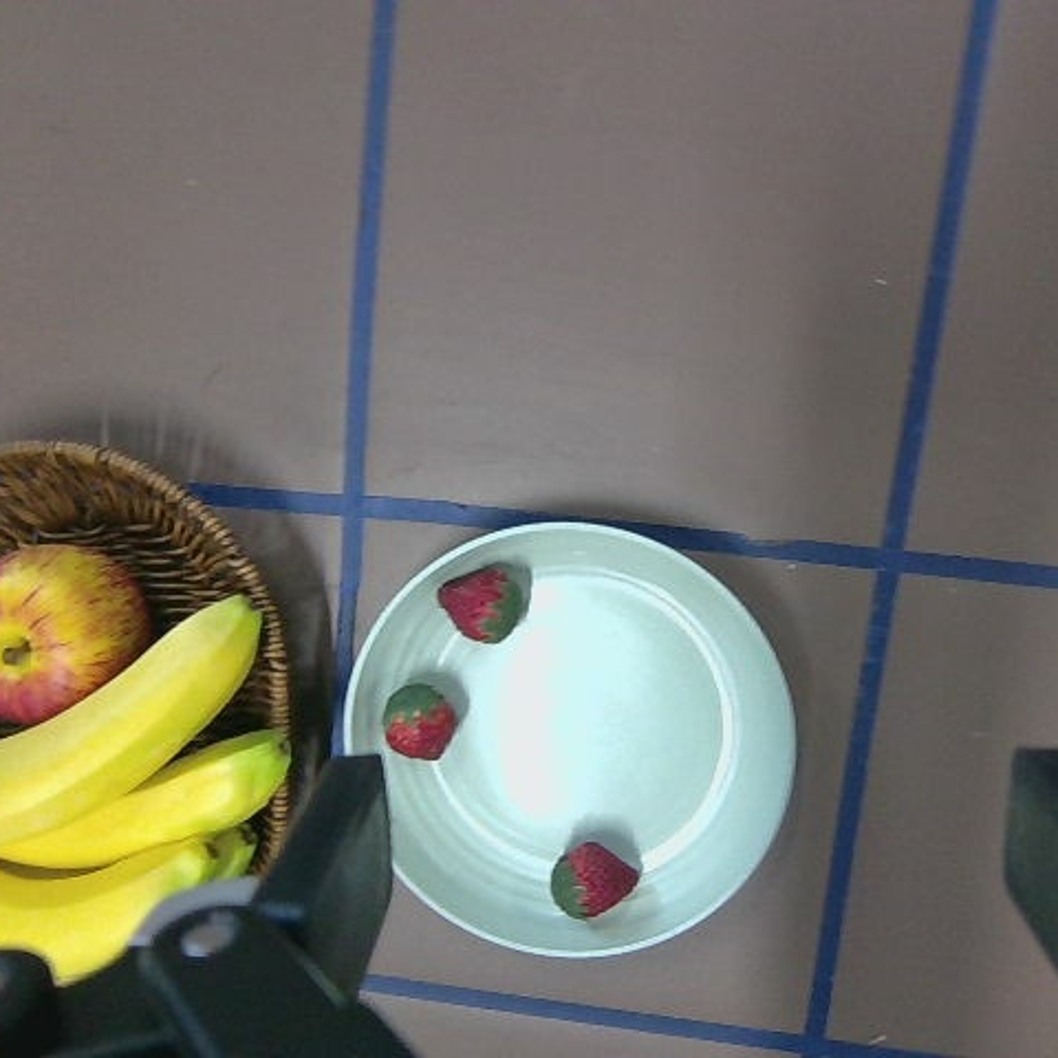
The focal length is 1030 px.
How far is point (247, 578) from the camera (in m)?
0.43
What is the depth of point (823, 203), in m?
0.42
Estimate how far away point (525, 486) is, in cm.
45.3
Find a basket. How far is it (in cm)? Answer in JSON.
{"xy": [18, 494], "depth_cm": 45.3}
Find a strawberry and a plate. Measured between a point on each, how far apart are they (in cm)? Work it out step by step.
Strawberry: pixel (591, 880), depth ≈ 45.2 cm
Plate: pixel (627, 726), depth ≈ 46.1 cm
Gap across the image ≈ 6.8 cm
Depth gap = 46.1 − 45.2 = 0.9 cm
Distance = √(gap across the image² + depth gap²) = √(6.8² + 0.9²) = 6.9 cm
